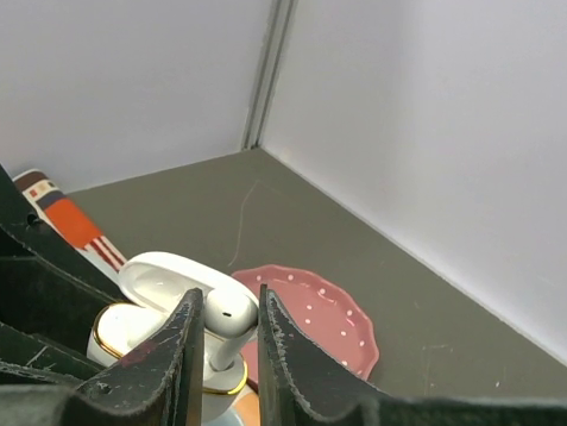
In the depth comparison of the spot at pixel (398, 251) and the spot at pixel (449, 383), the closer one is the spot at pixel (449, 383).
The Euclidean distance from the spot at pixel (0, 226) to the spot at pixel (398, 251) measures sixty-six centimetres.
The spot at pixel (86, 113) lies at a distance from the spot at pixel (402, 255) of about fifty-two centimetres.
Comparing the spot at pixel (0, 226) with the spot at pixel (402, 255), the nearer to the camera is the spot at pixel (0, 226).
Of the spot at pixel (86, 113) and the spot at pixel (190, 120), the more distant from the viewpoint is the spot at pixel (190, 120).
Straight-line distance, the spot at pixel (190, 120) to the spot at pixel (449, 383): fifty-eight centimetres.
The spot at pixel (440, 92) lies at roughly sixty-nine centimetres from the camera.
